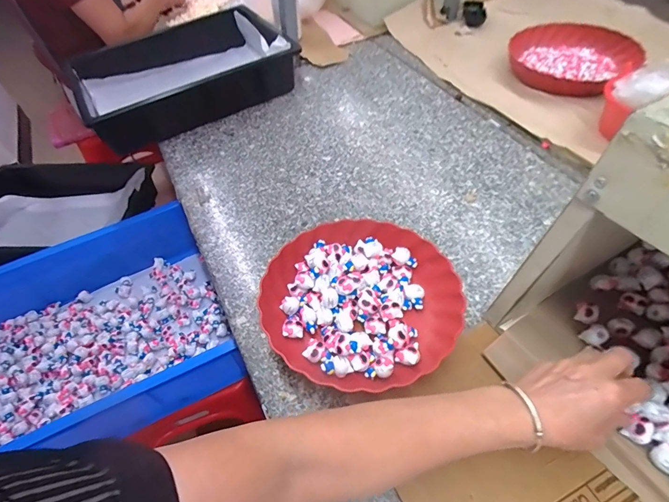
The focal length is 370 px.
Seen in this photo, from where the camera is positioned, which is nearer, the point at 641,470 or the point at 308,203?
the point at 641,470

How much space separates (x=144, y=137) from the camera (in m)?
0.747

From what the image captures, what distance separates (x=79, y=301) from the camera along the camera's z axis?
2.649 ft

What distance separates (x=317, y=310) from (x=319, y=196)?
0.769 ft

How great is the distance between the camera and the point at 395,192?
2.104 feet

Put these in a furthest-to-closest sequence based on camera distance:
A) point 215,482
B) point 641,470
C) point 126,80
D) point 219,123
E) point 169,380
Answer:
point 126,80 → point 219,123 → point 169,380 → point 641,470 → point 215,482

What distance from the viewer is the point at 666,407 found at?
38.3cm

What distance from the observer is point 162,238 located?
0.846m

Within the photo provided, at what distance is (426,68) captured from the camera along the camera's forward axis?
890 mm

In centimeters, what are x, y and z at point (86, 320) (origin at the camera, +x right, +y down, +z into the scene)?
(-53.8, 15.0, 76.4)

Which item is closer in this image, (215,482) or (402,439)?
(215,482)

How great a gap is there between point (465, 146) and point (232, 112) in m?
0.480

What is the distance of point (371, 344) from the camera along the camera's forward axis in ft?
1.478

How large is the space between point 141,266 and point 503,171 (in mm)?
794

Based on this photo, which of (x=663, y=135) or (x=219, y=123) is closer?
(x=663, y=135)

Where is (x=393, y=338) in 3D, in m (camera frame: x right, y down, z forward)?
(0.067, 0.101, 0.430)

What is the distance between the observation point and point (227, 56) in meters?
0.999

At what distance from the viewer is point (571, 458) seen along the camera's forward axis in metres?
0.379

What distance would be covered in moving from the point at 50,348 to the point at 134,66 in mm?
691

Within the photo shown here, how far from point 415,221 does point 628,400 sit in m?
0.342

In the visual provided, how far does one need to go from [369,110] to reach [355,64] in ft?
0.664

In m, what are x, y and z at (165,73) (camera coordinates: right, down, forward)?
(-0.443, -0.463, 0.970)

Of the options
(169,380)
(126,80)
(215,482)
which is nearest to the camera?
(215,482)
